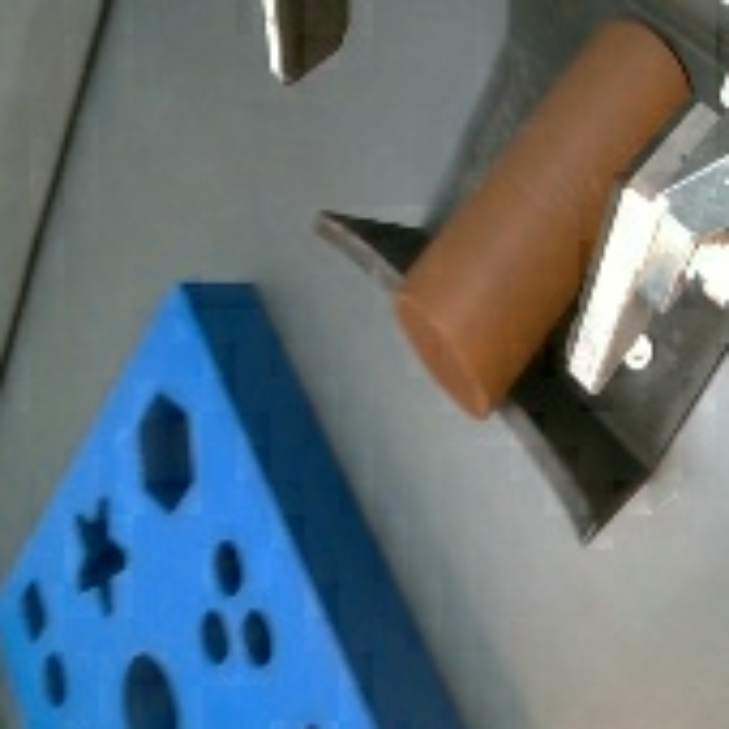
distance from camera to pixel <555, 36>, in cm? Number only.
24.1

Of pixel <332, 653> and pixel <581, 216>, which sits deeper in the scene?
pixel <332, 653>

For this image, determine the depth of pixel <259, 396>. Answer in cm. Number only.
31.4

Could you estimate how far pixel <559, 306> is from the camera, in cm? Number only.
19.7

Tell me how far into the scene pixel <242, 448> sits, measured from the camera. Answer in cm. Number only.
29.5

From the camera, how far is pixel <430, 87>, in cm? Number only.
29.0

